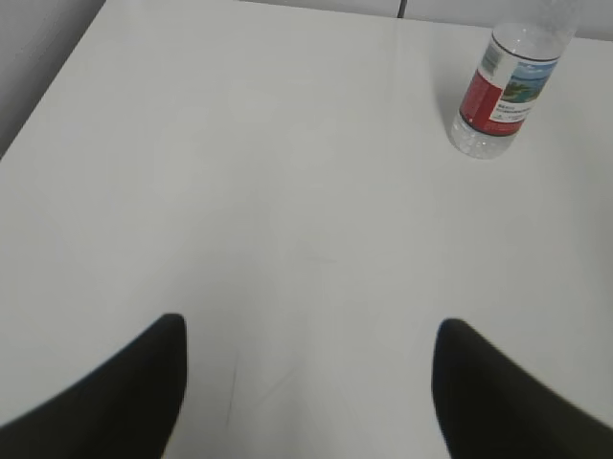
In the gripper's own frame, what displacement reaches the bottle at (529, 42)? 181 millimetres right, 67 millimetres up, 324 millimetres forward
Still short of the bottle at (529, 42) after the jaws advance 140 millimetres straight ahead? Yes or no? Yes
